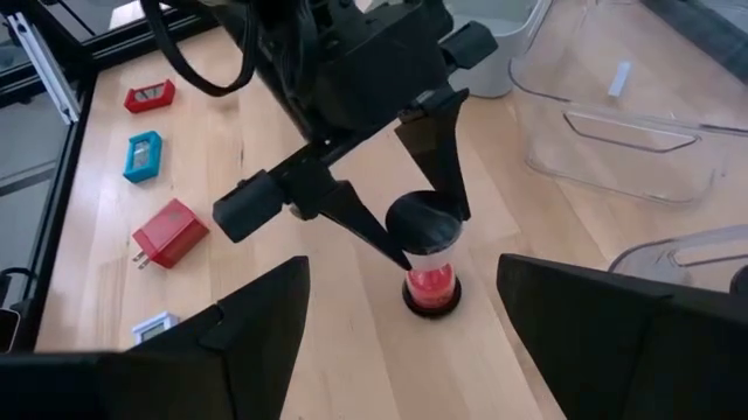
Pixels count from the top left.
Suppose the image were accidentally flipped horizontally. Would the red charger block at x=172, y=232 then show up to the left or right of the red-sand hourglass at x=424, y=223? Right
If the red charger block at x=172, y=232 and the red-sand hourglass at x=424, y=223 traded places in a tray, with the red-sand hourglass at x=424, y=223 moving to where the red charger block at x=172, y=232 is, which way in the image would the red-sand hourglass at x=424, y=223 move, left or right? Left
